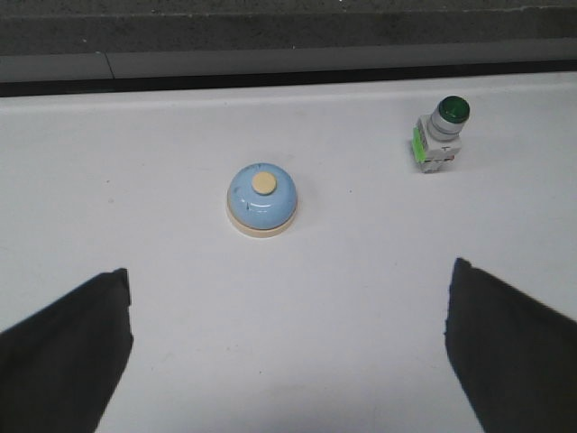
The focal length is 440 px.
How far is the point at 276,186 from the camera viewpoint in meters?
0.361

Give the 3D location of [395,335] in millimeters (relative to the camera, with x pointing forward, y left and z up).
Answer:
(352, -84, -110)

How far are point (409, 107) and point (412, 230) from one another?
137 millimetres

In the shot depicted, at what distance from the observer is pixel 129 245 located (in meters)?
0.364

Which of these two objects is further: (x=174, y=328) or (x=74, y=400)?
(x=174, y=328)

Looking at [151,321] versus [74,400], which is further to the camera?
[151,321]

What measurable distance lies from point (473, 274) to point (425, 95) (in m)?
0.407

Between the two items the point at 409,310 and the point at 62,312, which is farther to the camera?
the point at 409,310

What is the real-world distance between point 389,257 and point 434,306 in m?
0.053

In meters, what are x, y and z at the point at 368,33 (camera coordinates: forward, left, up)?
(0.394, -0.070, 0.144)

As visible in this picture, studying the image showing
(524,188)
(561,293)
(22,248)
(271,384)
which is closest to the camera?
(271,384)

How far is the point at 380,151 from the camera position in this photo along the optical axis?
16.93 inches

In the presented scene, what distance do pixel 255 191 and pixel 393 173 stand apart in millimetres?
143

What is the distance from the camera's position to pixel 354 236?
0.388 metres

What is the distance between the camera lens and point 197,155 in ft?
1.339

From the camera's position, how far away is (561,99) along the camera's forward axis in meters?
0.479

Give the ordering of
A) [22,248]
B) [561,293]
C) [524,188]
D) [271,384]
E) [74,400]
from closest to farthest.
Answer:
1. [74,400]
2. [271,384]
3. [22,248]
4. [561,293]
5. [524,188]

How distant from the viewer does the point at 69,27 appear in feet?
1.141

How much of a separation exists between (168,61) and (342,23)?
16.3 cm

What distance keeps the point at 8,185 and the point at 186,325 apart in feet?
0.640

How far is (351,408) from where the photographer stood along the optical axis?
1.065 feet

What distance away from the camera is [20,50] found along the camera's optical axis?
362mm

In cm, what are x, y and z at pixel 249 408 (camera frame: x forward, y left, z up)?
(31.9, 2.9, -15.1)
